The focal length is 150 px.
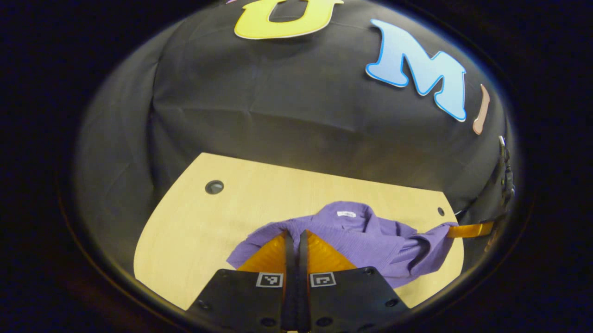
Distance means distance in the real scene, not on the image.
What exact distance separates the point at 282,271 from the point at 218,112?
1.557ft

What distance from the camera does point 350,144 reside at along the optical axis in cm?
40.5

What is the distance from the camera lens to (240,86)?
32.0cm

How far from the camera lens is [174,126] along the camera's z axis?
0.428 m

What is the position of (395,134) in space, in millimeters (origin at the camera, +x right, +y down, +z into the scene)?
(299, -122, 359)

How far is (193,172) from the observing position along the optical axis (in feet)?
1.348

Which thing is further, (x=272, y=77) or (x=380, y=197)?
(x=380, y=197)

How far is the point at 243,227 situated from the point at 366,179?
1.443 feet

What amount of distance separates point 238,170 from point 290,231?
0.380m

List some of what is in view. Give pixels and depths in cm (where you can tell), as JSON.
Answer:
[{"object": "black cloth wall", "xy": [287, 101], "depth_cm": 34.3}, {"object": "purple shirt", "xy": [366, 236]}, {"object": "pale wooden table", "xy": [195, 222], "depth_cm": 27.9}]

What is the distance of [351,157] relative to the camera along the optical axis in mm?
437

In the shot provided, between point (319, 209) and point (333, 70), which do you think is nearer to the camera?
point (333, 70)

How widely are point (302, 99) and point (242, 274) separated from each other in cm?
38.8

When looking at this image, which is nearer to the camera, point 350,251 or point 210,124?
point 350,251

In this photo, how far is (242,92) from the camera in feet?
1.092

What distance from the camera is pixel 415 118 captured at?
1.002ft

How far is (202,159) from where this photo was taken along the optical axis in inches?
18.55

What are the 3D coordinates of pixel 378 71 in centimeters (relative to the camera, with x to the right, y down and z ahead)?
(20.3, -27.8, 24.4)
